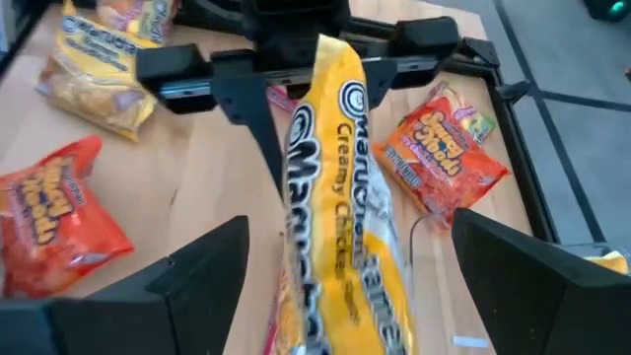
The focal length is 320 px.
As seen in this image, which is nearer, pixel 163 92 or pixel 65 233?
pixel 163 92

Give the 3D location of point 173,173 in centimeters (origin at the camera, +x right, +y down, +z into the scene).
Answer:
(-16.6, -0.4, 37.4)

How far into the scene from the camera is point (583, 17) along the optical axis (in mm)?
2367

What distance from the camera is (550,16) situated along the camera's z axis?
2.287m

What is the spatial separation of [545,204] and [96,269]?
539 millimetres

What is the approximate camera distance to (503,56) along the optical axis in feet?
6.448

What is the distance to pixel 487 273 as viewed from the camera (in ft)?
0.286

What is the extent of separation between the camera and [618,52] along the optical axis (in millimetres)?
2237

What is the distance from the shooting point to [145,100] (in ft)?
1.230

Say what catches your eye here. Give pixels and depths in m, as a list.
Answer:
- yellow noodle packet (340, 187): 0.100 m

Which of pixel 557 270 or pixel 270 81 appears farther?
pixel 270 81

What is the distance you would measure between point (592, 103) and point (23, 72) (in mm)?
2588

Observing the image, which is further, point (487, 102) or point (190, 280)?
point (487, 102)

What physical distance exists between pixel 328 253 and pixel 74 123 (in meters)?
0.416

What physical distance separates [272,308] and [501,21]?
2533 mm

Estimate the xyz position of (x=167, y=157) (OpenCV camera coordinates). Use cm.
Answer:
(-17.7, -2.3, 38.2)

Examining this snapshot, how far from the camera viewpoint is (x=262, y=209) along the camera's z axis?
376 mm

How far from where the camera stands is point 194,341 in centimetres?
6.8
